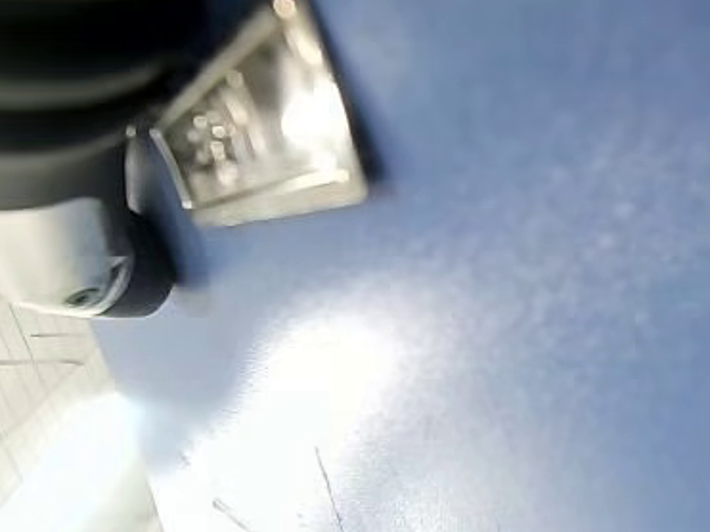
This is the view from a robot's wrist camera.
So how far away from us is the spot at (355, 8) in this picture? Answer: 7.5 cm
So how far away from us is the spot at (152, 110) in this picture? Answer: 10.5 cm
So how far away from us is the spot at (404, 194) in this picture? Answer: 8.2 cm
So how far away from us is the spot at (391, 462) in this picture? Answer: 11.5 cm
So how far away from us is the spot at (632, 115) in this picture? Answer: 7.4 cm
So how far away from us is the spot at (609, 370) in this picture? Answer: 7.0 cm
